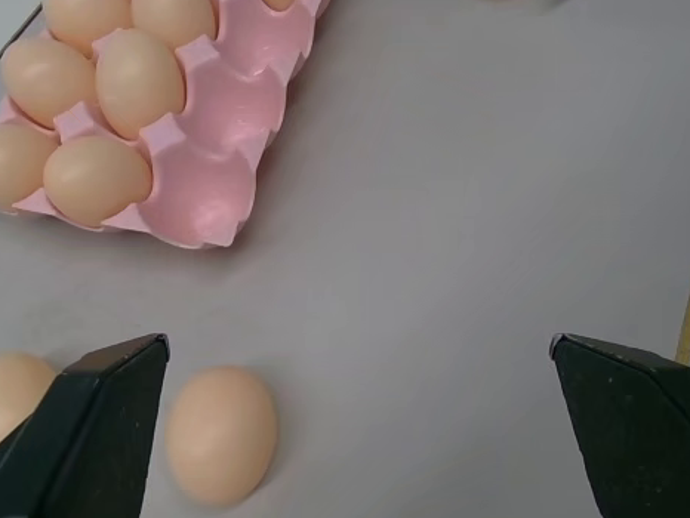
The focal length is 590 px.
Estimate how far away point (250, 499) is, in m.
0.209
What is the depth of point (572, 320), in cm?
22.4
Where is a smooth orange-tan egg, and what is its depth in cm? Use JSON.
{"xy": [94, 175], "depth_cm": 23.5}
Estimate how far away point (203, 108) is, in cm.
26.4
